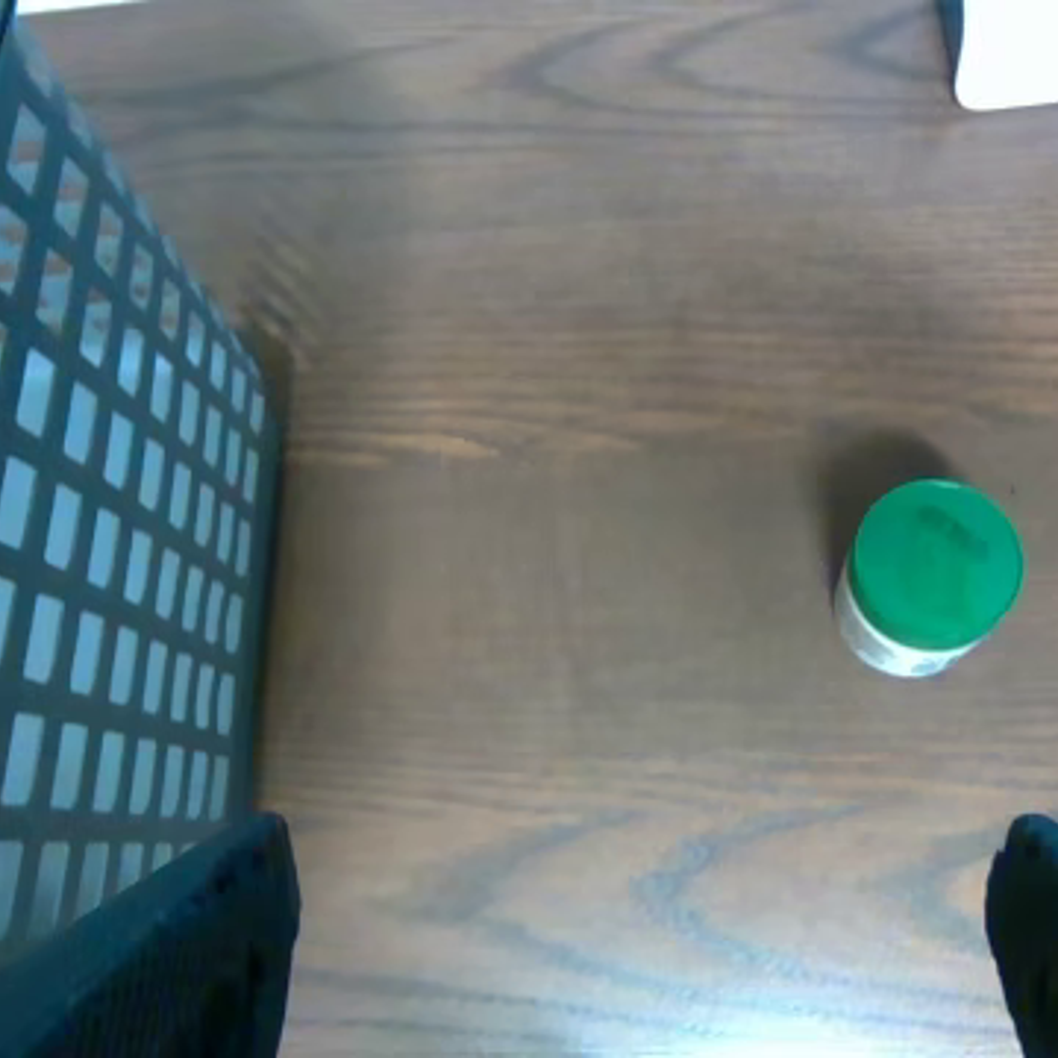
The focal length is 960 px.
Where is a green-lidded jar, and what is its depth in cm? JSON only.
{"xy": [933, 562], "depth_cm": 37.3}
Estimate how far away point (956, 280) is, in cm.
50.2
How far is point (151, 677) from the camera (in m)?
0.35
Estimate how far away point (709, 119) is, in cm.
54.9
